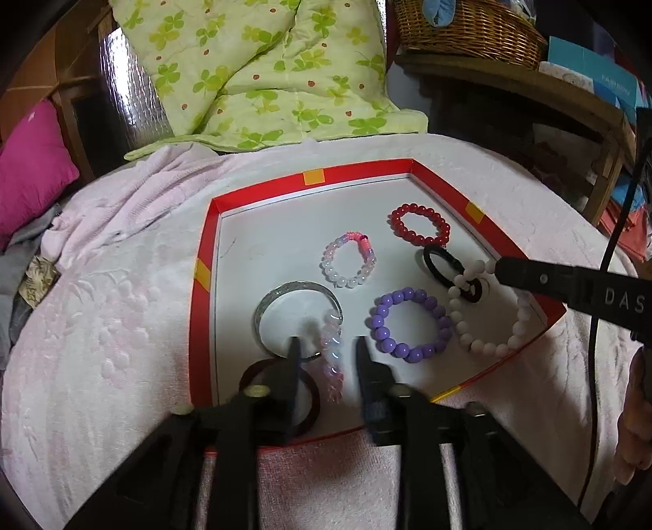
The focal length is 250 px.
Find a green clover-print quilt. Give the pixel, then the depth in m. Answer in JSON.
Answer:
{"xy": [265, 69], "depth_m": 0.522}

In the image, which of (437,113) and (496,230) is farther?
(437,113)

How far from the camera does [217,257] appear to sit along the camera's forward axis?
9.12 inches

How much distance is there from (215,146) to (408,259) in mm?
513

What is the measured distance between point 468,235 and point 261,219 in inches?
8.82

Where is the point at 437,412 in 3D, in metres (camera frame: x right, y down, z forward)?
(0.036, 0.043, 0.067)

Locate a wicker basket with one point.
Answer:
[468, 29]

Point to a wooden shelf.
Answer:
(529, 85)

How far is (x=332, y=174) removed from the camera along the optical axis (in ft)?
0.95

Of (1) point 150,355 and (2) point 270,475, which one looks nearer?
(2) point 270,475

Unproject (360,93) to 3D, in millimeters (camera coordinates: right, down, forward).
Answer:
(107, -574, 607)

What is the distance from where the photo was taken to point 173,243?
270 millimetres

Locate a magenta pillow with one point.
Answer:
[29, 162]

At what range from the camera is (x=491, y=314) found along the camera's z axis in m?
0.16

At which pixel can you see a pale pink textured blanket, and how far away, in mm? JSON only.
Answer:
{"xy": [122, 326], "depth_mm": 182}

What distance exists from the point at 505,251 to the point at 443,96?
96.0 cm

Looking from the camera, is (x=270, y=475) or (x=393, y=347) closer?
(x=270, y=475)

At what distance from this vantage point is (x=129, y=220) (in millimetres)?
332

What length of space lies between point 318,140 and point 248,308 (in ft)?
1.47

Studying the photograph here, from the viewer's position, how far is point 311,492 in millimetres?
103

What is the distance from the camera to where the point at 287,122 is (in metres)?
0.55

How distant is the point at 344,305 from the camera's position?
18.1 cm
